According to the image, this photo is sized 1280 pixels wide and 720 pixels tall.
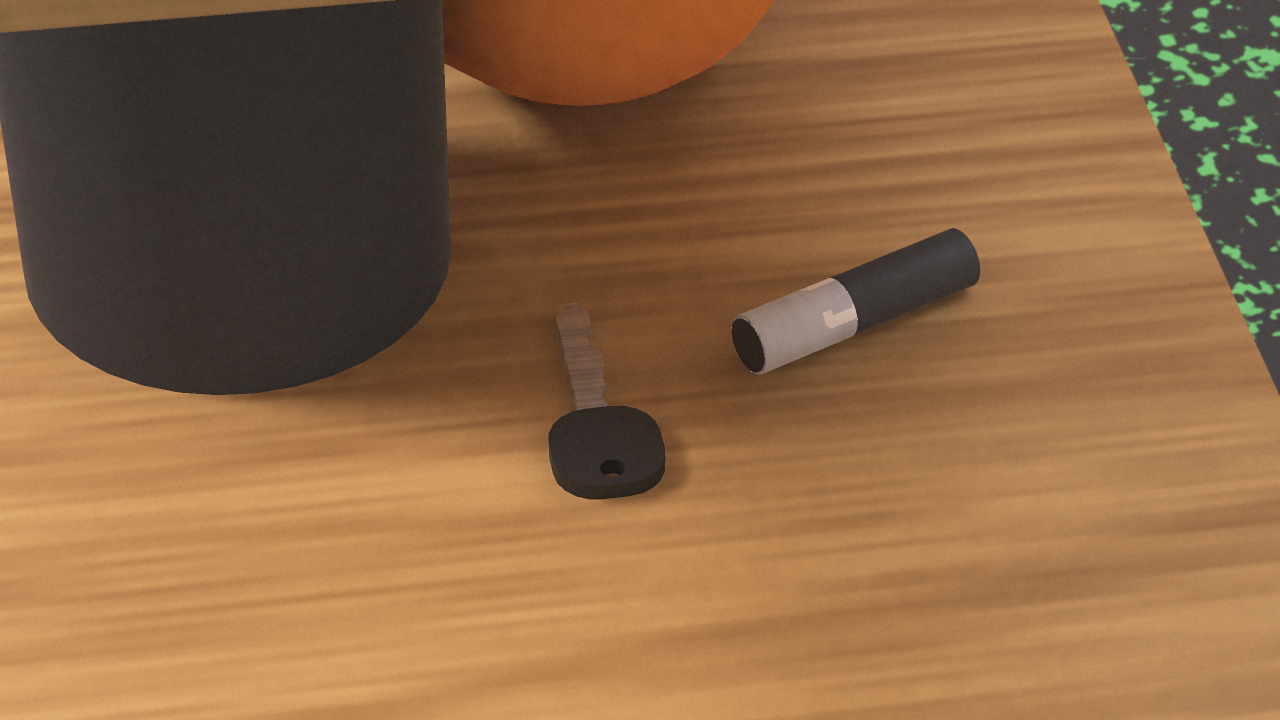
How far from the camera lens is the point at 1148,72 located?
0.875 metres

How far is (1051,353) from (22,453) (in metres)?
0.170

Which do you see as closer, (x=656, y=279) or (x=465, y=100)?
(x=656, y=279)

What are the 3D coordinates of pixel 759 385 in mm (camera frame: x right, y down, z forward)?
(20, 4, 525)

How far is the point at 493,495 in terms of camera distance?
1.656ft

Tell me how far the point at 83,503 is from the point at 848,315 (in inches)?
5.04

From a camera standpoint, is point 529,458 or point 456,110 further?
point 456,110

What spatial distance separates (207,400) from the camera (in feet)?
1.708

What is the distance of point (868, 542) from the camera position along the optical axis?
49.8 cm

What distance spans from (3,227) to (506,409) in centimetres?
10.0

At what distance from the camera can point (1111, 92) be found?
23.07 inches

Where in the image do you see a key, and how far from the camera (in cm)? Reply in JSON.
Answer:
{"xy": [599, 426], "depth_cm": 51.3}

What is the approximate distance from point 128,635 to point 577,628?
0.222 ft

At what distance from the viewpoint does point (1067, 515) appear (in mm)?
503

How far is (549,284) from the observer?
0.544 meters

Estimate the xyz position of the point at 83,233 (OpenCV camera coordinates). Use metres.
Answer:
(-0.088, -0.020, 0.506)

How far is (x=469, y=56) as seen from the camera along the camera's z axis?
0.553 metres

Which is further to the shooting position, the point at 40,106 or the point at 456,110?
the point at 456,110
